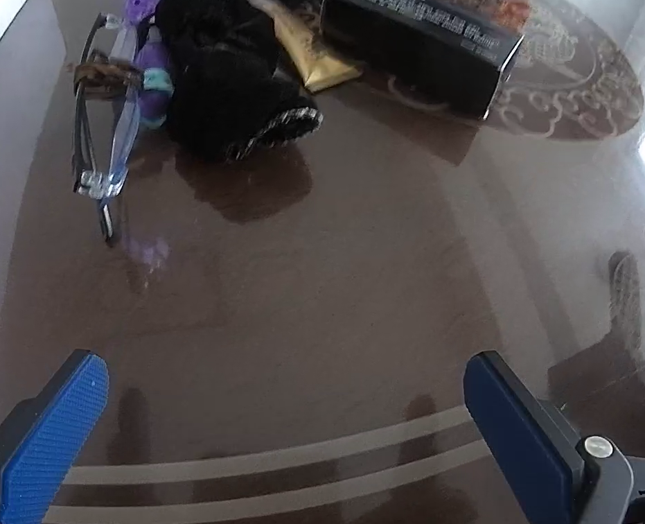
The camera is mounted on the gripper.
distant one of the black box at (422, 40), the dark round table at (363, 279) - the black box
measured depth of the gold tube at (314, 57) - 21.5cm
pixel (571, 378)-to-pixel (139, 143) depth gap - 3.5cm
distance camera to pixel (306, 16) - 25.2cm
camera depth of pixel (316, 202) - 17.3cm
pixel (127, 147) depth (from camera) - 13.2cm
pixel (127, 140) z distance from camera - 13.4cm
sensor-to-pixel (10, 215) distance - 15.2cm
